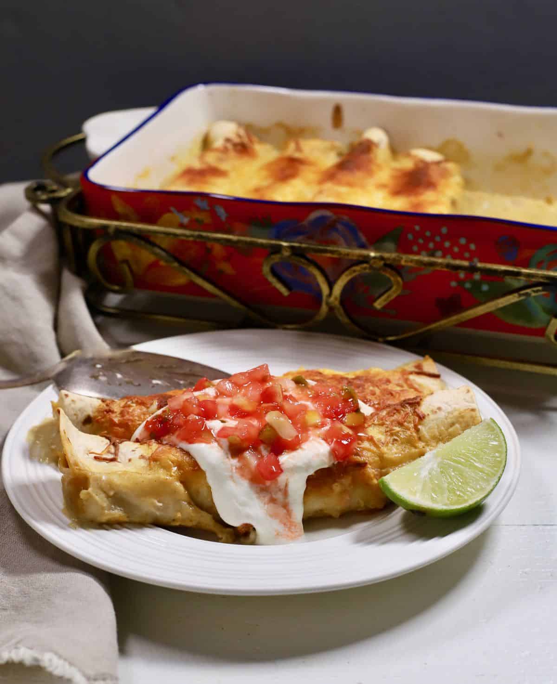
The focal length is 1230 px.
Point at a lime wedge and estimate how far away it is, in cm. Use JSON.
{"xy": [451, 473], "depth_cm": 48.8}
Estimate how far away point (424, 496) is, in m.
0.479
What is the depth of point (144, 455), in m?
0.499
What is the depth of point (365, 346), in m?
0.606
